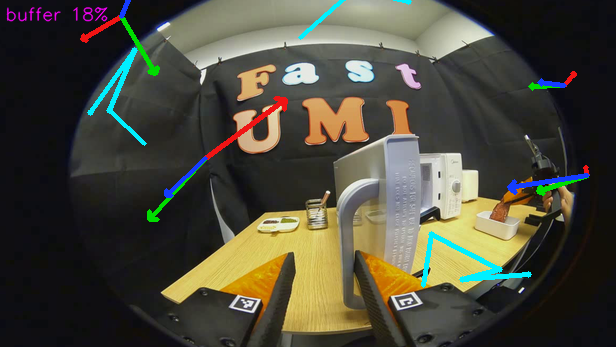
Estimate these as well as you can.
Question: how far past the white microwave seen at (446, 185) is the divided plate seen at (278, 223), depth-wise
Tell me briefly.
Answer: Just about 27 cm.

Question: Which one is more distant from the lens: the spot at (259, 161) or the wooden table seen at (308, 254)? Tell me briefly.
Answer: It would be the spot at (259, 161).

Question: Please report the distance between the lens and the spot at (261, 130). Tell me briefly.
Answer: 92 cm.

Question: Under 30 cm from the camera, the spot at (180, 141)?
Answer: no

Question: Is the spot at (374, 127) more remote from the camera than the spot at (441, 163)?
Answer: yes

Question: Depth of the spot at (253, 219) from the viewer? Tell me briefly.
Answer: Close to 103 cm.

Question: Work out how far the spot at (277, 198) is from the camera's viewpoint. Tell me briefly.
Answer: Looks like 98 cm.

